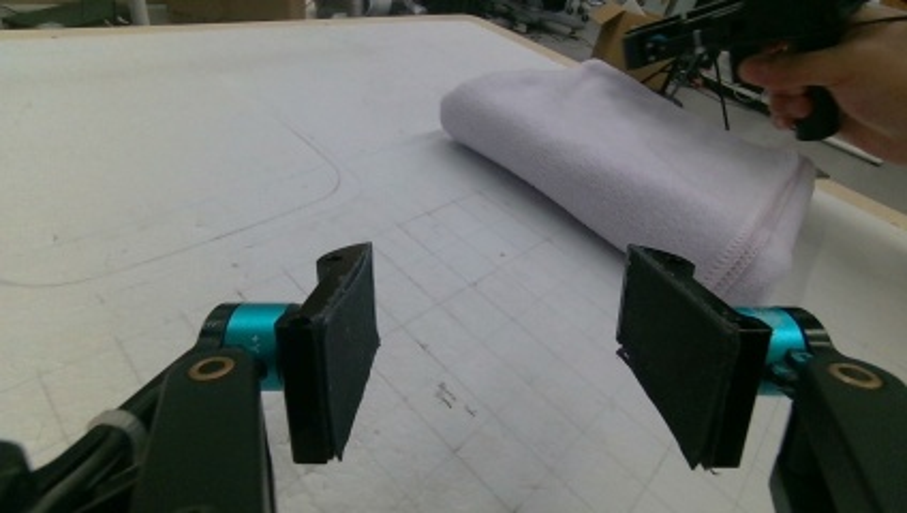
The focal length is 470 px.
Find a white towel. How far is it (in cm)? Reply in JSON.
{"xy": [679, 189], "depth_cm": 21.9}
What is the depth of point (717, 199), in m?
0.220
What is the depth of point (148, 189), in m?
0.202
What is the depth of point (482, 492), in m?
0.132
